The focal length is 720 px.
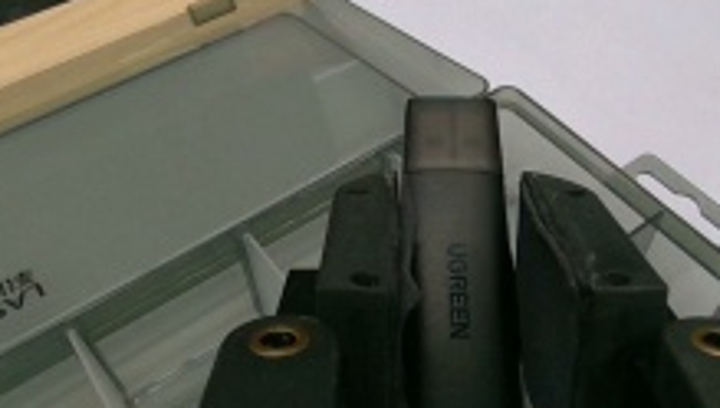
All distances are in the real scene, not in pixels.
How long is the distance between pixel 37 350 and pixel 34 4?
1.47 metres

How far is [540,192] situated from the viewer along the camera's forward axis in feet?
0.32

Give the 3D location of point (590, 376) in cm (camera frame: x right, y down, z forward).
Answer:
(2.5, 1.9, 7.6)

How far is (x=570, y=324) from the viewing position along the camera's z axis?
7.7cm

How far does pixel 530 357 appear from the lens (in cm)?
8.9

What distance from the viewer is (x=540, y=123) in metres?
0.22

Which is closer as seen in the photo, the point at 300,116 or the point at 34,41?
the point at 300,116

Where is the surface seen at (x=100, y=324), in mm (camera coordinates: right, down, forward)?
(-65, 30, 183)

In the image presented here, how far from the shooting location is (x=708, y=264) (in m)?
0.18

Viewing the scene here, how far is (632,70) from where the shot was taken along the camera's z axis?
11.37 inches

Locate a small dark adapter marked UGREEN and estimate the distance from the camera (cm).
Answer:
(458, 284), 9.2 cm

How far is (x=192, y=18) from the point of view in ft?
1.01

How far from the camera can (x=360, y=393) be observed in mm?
78

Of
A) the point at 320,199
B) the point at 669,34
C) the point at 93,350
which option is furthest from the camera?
the point at 669,34

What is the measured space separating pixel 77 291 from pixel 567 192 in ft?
0.56

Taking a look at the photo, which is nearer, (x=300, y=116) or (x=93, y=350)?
(x=93, y=350)

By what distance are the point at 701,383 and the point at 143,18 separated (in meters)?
0.34

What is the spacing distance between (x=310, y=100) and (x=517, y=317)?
0.19 m
